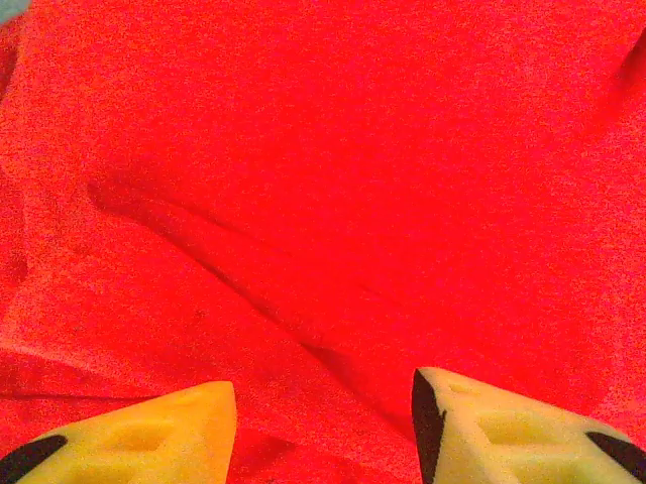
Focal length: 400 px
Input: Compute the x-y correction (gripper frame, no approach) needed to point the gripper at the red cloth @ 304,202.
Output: Aligning the claw with the red cloth @ 304,202 in the gripper's own frame takes 6 millimetres to the left and 33 millimetres up.
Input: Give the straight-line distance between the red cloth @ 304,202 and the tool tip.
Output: Measured from the fingertips, the red cloth @ 304,202 is 51 millimetres away.
